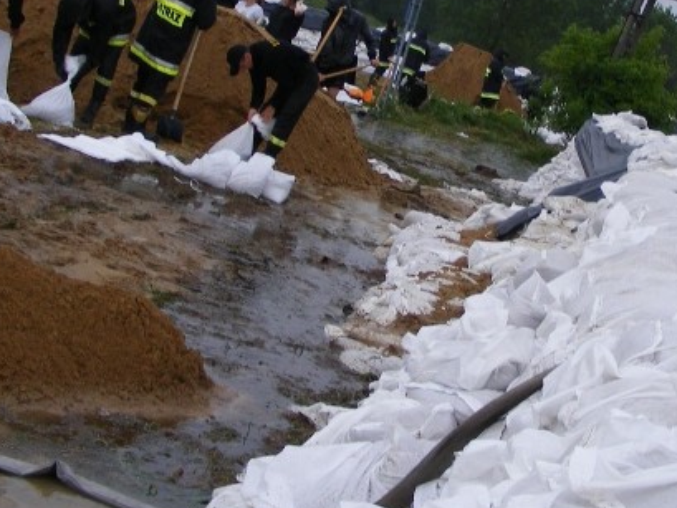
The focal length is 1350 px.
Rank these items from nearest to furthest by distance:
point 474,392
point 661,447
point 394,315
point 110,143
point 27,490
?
point 661,447 → point 27,490 → point 474,392 → point 394,315 → point 110,143

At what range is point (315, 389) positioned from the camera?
5737 millimetres

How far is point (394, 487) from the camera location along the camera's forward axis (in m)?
4.07

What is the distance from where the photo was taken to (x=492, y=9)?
4429 centimetres

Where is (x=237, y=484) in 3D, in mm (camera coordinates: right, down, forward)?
(-314, 723, 4385)

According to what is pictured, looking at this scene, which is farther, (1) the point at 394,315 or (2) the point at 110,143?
(2) the point at 110,143

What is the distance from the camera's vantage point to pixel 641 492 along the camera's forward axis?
299 centimetres

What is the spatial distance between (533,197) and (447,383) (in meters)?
9.49

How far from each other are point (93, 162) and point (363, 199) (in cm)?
305

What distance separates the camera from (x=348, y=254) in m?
8.83

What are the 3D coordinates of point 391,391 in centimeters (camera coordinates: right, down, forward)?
(20, 51, 508)

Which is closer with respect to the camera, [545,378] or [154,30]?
[545,378]

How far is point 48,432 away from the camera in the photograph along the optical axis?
456 cm

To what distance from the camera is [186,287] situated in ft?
22.3

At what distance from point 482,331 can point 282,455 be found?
1.85 metres

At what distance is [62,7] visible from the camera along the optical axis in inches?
378

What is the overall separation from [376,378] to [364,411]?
4.80 feet

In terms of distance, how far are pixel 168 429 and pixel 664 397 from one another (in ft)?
6.33

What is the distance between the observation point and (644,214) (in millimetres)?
7623

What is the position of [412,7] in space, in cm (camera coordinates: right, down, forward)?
(92, -309, 1680)

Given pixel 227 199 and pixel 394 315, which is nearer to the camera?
pixel 394 315

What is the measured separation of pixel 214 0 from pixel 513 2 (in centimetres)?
3568

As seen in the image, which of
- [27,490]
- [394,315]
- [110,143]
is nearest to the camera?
[27,490]
